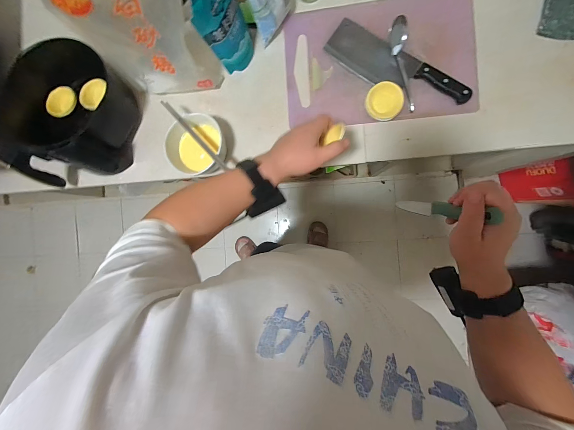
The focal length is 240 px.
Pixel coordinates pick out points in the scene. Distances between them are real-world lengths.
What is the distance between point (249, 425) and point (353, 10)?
25.79 inches

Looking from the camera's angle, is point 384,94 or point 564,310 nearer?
point 384,94

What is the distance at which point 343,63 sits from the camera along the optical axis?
0.50 m

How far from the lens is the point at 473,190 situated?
27.7cm

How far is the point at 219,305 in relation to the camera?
198mm

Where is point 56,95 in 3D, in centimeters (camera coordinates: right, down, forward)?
(-49.5, -25.8, 52.5)

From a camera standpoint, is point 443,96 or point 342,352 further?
point 443,96

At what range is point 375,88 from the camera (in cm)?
46.5

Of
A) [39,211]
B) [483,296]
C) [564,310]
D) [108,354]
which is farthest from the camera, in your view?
[39,211]

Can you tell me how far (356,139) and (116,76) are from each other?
0.51 metres

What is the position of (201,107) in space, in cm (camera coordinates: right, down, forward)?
(-19.2, -24.2, 54.8)

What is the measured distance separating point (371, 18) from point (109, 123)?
576mm

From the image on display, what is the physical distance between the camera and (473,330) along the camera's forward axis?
332 millimetres

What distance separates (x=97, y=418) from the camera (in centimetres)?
12.7

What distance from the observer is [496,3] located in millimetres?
465

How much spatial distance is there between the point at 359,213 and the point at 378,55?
0.86 meters

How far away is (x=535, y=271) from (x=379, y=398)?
1.50 meters

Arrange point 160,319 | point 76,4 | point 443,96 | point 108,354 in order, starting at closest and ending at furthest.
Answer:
point 108,354, point 160,319, point 76,4, point 443,96

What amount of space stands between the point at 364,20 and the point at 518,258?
4.385 ft

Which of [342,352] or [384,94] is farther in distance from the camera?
[384,94]

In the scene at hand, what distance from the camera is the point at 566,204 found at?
0.86m

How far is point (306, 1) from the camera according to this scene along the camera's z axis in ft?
1.69

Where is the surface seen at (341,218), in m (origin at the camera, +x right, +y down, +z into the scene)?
(0.290, 0.018, 1.295)
